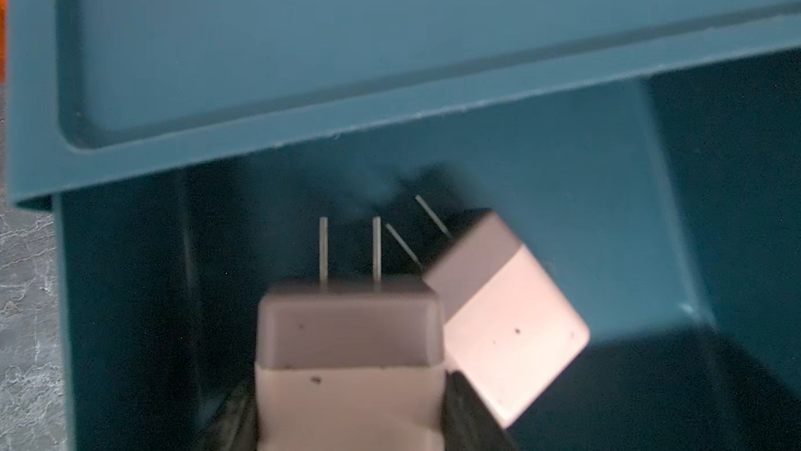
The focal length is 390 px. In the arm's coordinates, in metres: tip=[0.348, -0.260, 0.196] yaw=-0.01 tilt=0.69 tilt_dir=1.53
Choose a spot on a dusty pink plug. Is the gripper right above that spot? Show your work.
Dusty pink plug: at (351, 383)
Going straight down, the gripper lands at: (348, 388)
Error right in the picture ≈ 0.000 m
Error up in the picture ≈ 0.006 m
Picture right, in the arm's axes = (cos(yaw), sin(yaw)) = (cos(-0.01), sin(-0.01)) = (1.000, -0.010)
Picture up, in the arm's axes = (-sin(yaw), cos(yaw)) = (0.010, 1.000)
Move = error right * picture right + error up * picture up = 0.000 * (1.000, -0.010) + 0.006 * (0.010, 1.000) = (0.000, 0.006) m
Target = tip + move = (0.348, -0.260) + (0.000, 0.006) = (0.348, -0.254) m
Distance to move = sqrt(0.000^2 + 0.006^2) = 0.006 m
Lined up (within 0.02 m)? 0.006 < 0.02, so yes
